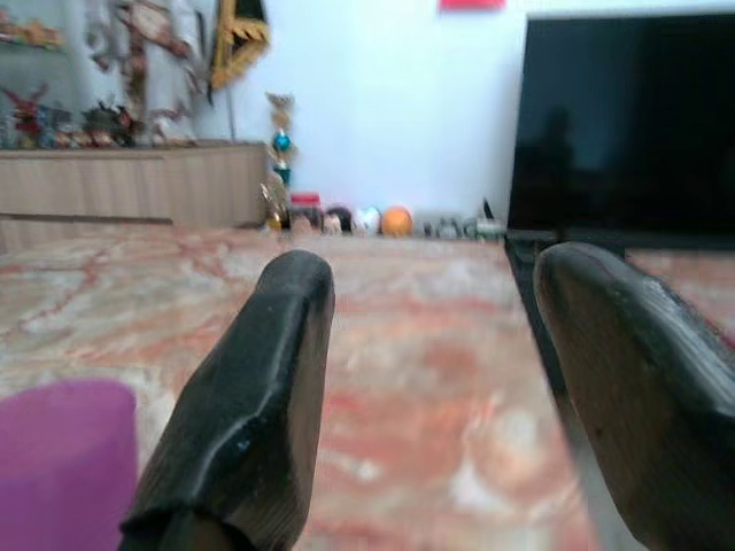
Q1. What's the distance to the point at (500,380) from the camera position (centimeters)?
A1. 39

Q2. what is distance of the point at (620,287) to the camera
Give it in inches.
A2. 3

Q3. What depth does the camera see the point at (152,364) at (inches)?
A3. 16

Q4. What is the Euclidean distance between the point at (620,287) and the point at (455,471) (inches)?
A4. 10

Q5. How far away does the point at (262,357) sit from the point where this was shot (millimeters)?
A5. 61

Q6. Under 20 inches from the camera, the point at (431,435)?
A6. yep

